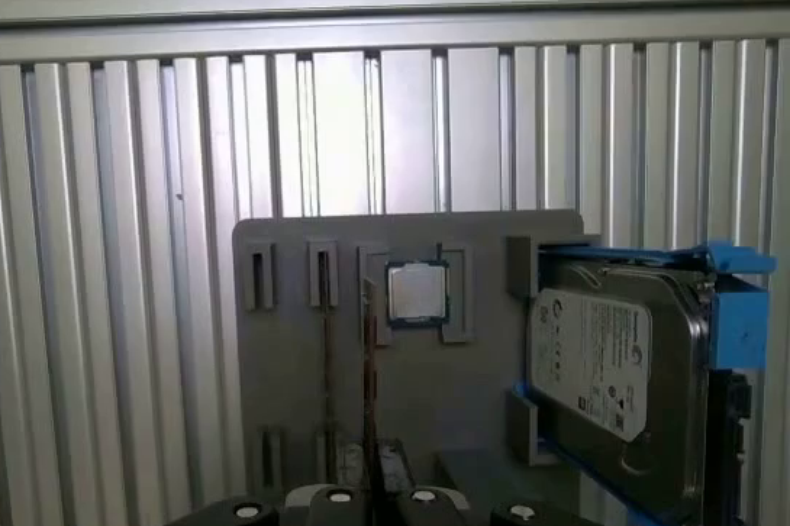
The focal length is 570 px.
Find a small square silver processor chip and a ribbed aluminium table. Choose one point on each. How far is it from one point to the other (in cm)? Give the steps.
Small square silver processor chip: at (415, 293), depth ~ 32.5 cm
Ribbed aluminium table: at (80, 306), depth ~ 34.0 cm
Gap across the image ~ 19.7 cm
Depth gap = 34.0 - 32.5 = 1.5 cm
Straight-line distance = sqrt(gap across the image**2 + depth gap**2) = sqrt(19.7**2 + 1.5**2) = 19.8 cm
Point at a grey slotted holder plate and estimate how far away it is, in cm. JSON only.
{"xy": [281, 380], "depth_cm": 34.0}
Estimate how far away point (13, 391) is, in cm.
34.3
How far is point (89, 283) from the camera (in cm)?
33.8
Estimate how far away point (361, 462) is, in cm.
14.8
